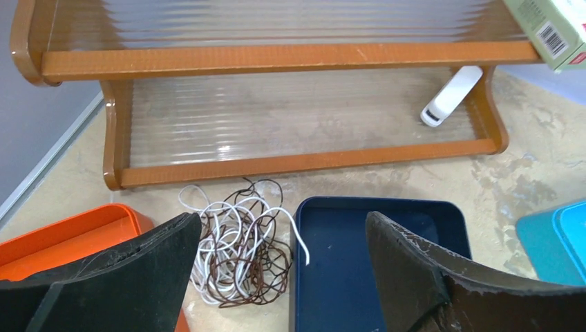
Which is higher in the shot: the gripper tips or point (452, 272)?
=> The gripper tips
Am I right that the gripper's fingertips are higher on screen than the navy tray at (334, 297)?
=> Yes
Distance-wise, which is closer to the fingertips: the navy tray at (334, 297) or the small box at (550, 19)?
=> The navy tray
